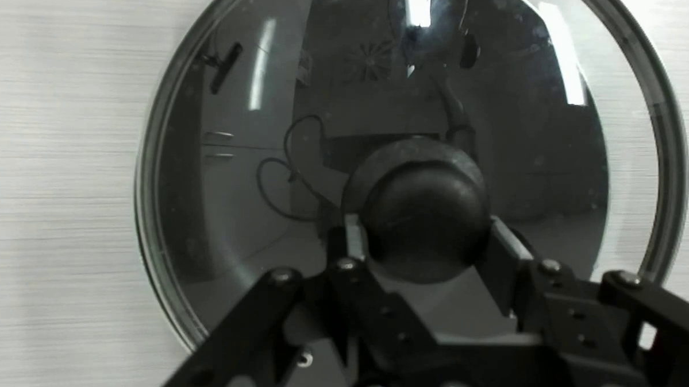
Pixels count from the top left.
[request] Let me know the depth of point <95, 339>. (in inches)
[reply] 12.3 in.
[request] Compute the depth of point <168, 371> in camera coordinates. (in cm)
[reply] 32.4 cm.
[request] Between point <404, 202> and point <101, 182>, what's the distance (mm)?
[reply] 244 mm.
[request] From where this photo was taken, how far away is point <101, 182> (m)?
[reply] 0.298 m.
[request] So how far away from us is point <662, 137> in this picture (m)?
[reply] 0.188 m.
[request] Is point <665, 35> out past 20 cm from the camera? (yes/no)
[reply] Yes.
